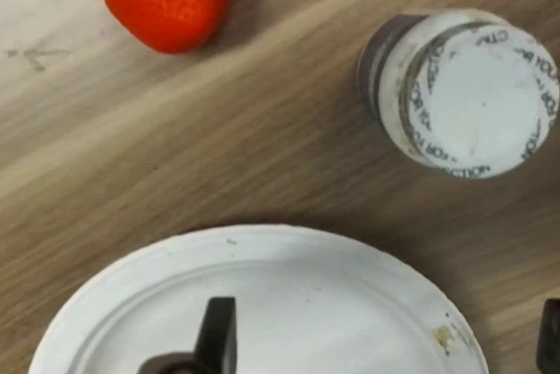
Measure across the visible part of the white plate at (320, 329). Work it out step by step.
Real span ≈ 18.6 cm
Edge pixels: (57, 312), (481, 352)
Span in pixels = √((481 − 57)² + (352 − 312)²) = 426 px
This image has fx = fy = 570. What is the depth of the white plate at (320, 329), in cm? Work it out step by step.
Depth = focal length × real span / span in pixels = 570 × 18.6 / 426 = 24.9 cm
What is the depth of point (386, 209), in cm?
24.8
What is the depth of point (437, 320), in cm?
24.4
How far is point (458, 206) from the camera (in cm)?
24.7
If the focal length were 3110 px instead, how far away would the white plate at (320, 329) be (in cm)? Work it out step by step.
Depth = focal length × real span / span in pixels = 3110 × 18.6 / 426 = 135.8 cm
